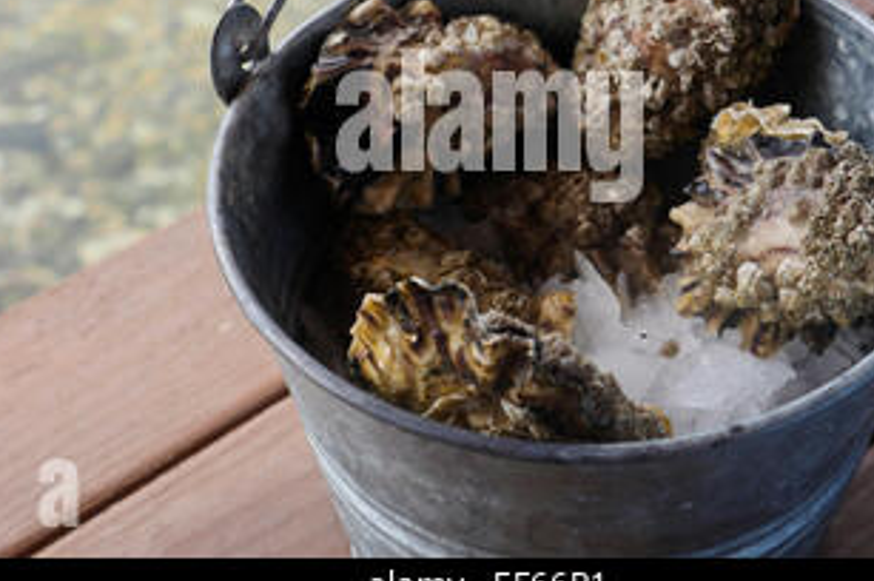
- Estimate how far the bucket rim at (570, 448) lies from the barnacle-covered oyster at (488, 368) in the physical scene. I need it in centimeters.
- Best guess: 4.8cm.
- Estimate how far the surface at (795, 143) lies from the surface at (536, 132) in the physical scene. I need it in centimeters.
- Best guess: 9.9cm.
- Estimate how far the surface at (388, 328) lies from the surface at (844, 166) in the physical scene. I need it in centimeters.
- Best guess: 16.0cm.
